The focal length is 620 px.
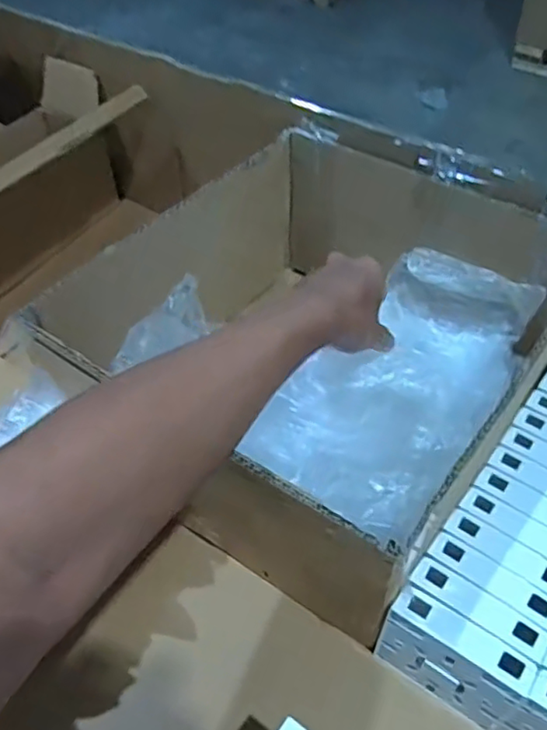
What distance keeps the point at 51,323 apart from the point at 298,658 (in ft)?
0.959

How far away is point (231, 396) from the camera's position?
32.2cm

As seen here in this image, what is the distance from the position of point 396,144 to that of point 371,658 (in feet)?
1.359

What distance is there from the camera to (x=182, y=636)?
1.389 ft

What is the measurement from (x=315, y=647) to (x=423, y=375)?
0.796 ft

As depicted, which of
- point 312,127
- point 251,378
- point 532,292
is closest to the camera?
point 251,378

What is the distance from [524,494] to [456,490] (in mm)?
46

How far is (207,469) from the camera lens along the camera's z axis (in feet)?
1.037

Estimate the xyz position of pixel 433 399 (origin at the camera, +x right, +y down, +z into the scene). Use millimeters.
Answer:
(136, 29, 519)

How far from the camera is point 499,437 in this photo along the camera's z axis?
431mm

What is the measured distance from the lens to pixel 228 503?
44.8 cm

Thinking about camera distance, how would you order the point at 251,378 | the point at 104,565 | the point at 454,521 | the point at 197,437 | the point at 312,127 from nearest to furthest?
1. the point at 104,565
2. the point at 197,437
3. the point at 251,378
4. the point at 454,521
5. the point at 312,127

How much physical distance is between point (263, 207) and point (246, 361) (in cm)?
33.3

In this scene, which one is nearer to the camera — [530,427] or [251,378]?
[251,378]

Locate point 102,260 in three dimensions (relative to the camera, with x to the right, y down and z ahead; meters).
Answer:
(-0.126, -0.077, 0.471)

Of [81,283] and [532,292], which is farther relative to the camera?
[532,292]

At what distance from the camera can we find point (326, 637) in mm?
419

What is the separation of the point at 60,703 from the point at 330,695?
17.9 cm

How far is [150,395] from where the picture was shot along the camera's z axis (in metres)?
0.282

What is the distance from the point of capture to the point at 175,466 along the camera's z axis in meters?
0.289

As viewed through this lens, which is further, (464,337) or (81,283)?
(464,337)

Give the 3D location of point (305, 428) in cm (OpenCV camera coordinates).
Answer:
(2.5, 5.0, 47.6)

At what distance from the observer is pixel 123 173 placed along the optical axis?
2.507ft
